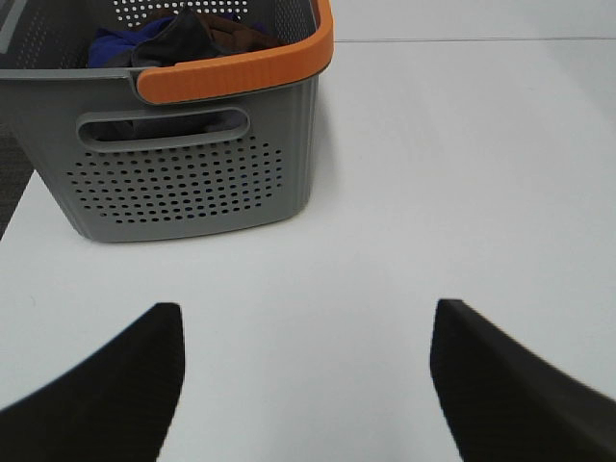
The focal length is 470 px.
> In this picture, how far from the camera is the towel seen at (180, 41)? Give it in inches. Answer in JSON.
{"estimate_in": 20.3}
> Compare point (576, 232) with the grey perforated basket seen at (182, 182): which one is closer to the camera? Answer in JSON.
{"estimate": "grey perforated basket seen at (182, 182)"}
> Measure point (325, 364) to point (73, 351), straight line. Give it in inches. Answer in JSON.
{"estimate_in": 7.9}
